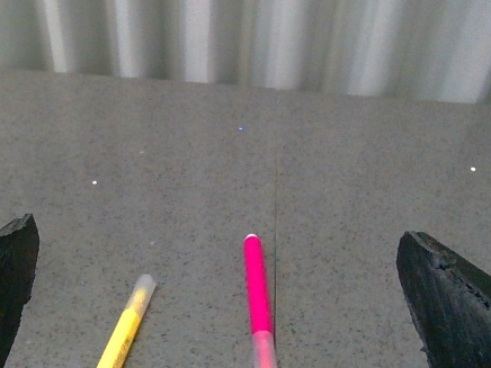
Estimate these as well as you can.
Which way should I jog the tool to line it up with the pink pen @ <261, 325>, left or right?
right
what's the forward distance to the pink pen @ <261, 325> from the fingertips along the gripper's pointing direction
13.8 cm
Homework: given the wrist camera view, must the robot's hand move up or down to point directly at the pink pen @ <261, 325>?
down
